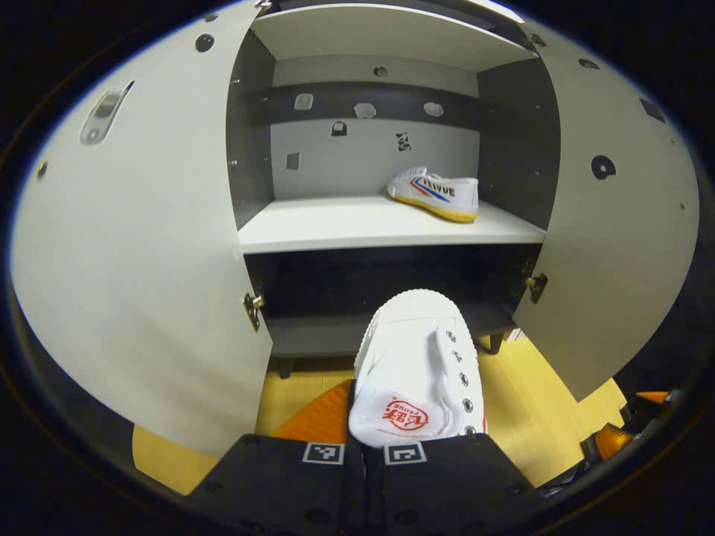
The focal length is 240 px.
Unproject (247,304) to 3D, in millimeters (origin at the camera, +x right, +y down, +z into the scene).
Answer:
(-145, 53, 286)

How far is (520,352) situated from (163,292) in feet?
2.147

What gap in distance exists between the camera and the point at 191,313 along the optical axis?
166 mm

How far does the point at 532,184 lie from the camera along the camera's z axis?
0.316 meters

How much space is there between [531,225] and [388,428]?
16.75 inches

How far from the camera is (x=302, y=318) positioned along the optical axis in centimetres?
41.2

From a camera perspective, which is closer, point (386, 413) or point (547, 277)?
point (386, 413)

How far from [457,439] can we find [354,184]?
0.533 metres

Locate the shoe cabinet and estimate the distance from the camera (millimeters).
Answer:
(379, 222), 326 millimeters

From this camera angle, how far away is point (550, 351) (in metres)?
0.270

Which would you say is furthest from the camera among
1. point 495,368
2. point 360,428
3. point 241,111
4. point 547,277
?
point 495,368

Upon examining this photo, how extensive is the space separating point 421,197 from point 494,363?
1.407ft

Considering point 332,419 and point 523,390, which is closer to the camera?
point 332,419

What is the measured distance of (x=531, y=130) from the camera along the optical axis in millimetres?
267

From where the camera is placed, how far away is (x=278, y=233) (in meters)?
0.299

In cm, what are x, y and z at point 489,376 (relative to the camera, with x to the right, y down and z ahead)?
(27.8, 26.0, 39.7)

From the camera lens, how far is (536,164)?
28.7 centimetres

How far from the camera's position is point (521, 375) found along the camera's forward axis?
0.381 metres
